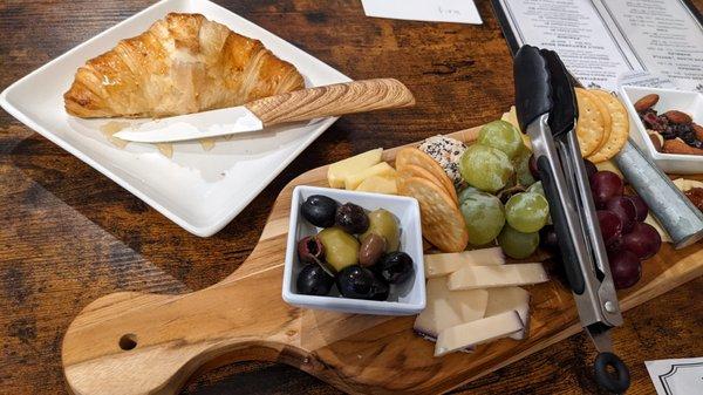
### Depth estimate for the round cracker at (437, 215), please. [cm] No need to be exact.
45 centimetres.

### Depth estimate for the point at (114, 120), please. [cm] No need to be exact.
51 centimetres.

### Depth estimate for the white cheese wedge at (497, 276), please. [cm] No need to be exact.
45 centimetres.

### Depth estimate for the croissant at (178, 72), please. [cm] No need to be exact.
50 centimetres.

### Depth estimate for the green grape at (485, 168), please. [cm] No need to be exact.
45 centimetres.

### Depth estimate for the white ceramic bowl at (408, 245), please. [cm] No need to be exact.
43 centimetres.

